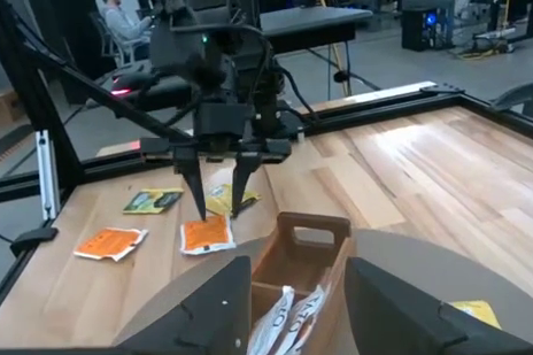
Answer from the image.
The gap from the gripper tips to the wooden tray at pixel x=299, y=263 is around 10.4 in.
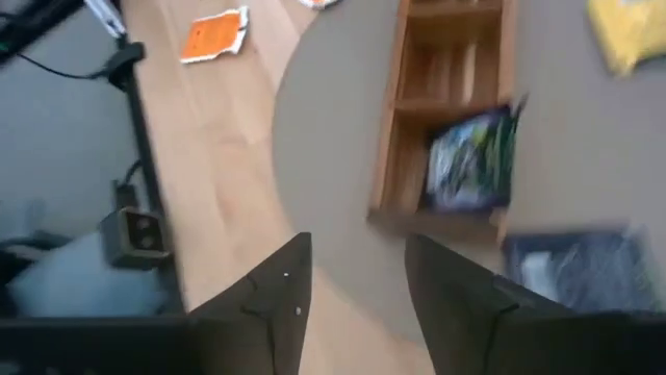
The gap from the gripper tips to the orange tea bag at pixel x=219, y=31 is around 14.0 in.
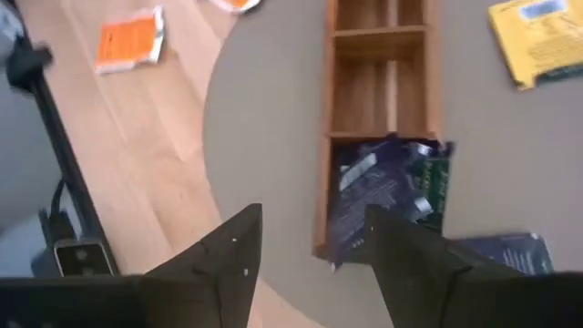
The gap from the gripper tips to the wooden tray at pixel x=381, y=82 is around 6.9 in.
